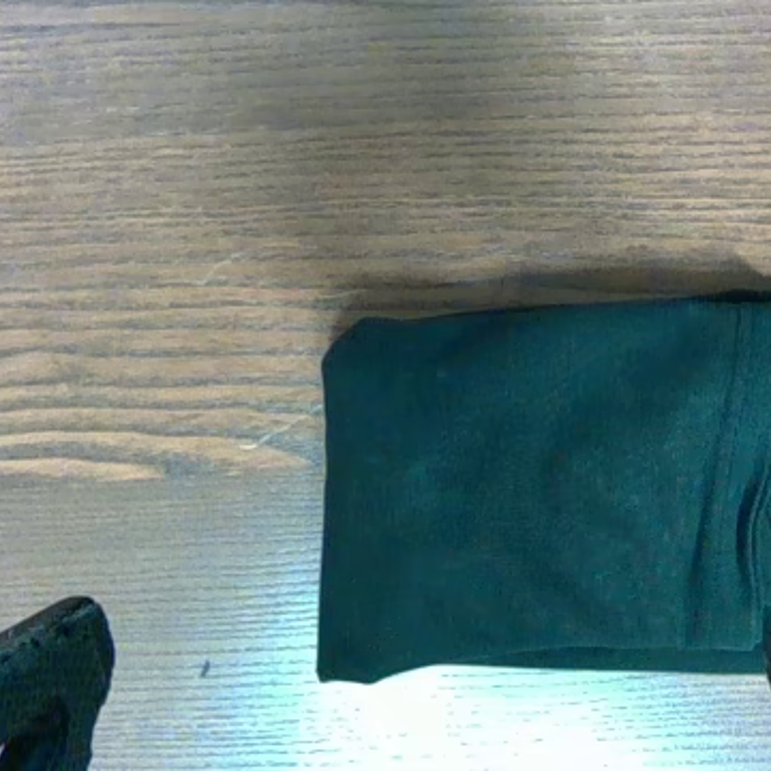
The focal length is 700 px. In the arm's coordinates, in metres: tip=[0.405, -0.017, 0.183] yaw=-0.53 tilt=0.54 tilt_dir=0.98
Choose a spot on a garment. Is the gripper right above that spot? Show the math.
Garment: pixel (624, 467)
Going straight down, the gripper lands at: (425, 512)
Offset right in the image ≈ 0.073 m
Offset up in the image ≈ 0.017 m
Image right, in the arm's axes = (cos(yaw), sin(yaw)) = (cos(-0.53), sin(-0.53)) = (0.863, -0.506)
Image up, in the arm's axes = (-sin(yaw), cos(yaw)) = (0.506, 0.863)
Move = offset right · image right + offset up · image up = 0.073 · (0.863, -0.506) + 0.017 · (0.506, 0.863) = (0.072, -0.022) m
Goal = tip + move = (0.405, -0.017) + (0.072, -0.022) = (0.477, -0.039) m
Distance to move = √(0.072² + (-0.022)²) = 0.075 m
Lined up (within 0.02 m)? 0.075 ≥ 0.02, so no
